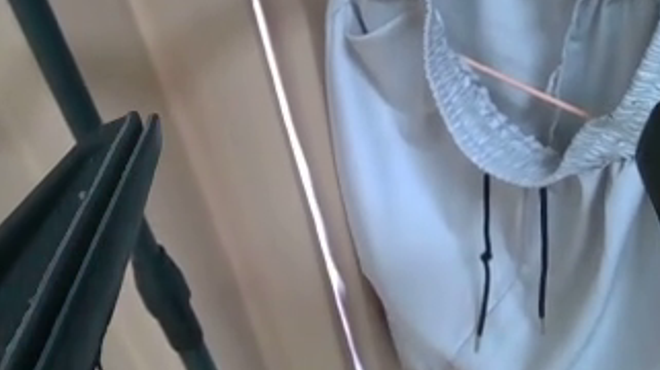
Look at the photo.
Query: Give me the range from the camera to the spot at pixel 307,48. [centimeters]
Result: 66.1 cm
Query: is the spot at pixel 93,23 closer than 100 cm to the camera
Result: yes
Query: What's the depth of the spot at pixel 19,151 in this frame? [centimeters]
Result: 63.5 cm
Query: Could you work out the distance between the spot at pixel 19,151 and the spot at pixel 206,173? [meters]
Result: 0.182 m
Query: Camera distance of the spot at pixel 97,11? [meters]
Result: 0.583 m
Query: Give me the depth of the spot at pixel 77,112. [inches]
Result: 15.4 in
